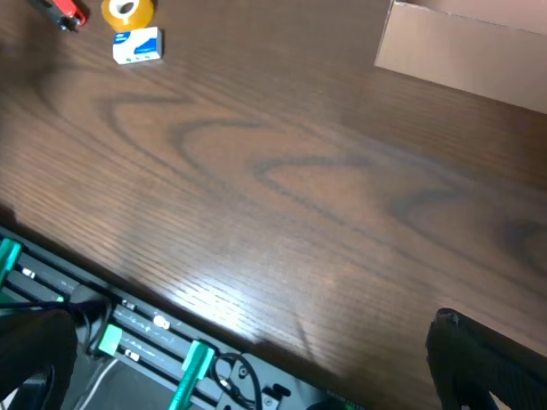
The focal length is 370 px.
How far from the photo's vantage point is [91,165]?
0.396m

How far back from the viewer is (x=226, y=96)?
0.388 metres

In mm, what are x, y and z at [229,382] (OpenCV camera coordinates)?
(-38, 154, 319)

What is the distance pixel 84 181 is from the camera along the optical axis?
394 mm

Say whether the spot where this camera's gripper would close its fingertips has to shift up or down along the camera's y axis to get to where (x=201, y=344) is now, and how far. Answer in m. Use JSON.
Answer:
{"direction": "down", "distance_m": 0.089}

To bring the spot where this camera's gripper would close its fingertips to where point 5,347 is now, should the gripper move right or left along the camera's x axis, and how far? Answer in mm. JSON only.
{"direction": "left", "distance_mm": 47}

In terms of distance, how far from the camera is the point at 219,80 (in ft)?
1.286

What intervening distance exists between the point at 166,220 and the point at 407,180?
238mm

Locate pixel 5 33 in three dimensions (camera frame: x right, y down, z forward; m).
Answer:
(-0.340, -0.218, 0.439)

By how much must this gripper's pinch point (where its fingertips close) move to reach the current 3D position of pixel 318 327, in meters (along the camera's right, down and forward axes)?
(0.048, 0.077, 0.246)

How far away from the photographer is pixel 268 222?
0.362 m

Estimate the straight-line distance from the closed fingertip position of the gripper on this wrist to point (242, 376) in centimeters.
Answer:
25.2

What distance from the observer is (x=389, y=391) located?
326 millimetres

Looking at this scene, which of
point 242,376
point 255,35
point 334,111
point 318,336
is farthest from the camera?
point 255,35

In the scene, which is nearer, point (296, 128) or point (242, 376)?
point (242, 376)

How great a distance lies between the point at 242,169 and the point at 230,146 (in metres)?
0.027

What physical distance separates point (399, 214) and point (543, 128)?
147 mm

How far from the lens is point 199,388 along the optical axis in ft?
1.056

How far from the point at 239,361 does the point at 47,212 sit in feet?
0.878

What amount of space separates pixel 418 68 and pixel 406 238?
0.519 ft

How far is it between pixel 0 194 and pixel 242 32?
1.093 feet

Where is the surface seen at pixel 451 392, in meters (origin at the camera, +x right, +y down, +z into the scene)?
(0.040, 0.042, 0.085)

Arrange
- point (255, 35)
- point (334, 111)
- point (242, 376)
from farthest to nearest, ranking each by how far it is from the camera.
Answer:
point (255, 35) → point (334, 111) → point (242, 376)

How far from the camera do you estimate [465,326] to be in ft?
0.271

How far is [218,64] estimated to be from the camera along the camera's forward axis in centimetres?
39.5

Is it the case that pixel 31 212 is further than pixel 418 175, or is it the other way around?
pixel 31 212
